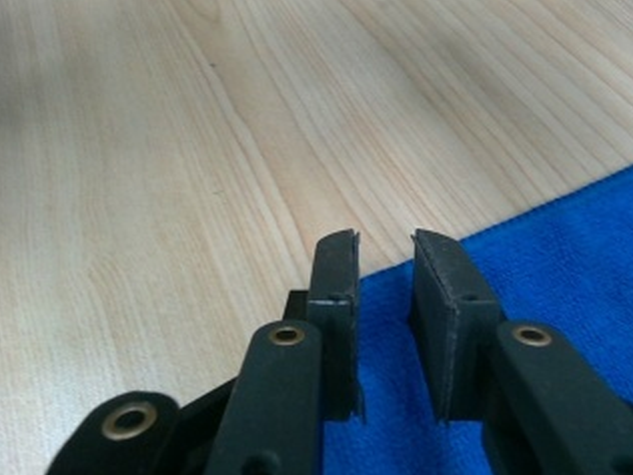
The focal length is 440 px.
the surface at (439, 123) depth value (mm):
160
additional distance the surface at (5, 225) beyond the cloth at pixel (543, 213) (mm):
22
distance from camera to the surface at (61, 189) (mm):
165
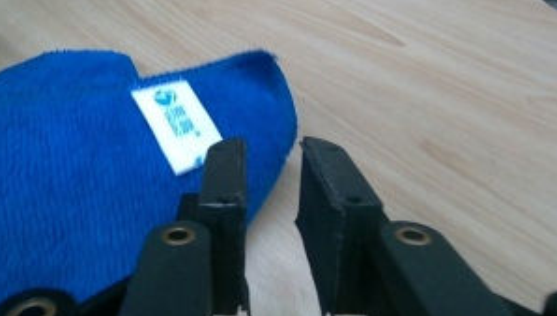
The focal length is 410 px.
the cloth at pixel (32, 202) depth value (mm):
96
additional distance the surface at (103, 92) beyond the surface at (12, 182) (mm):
26
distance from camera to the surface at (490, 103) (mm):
201
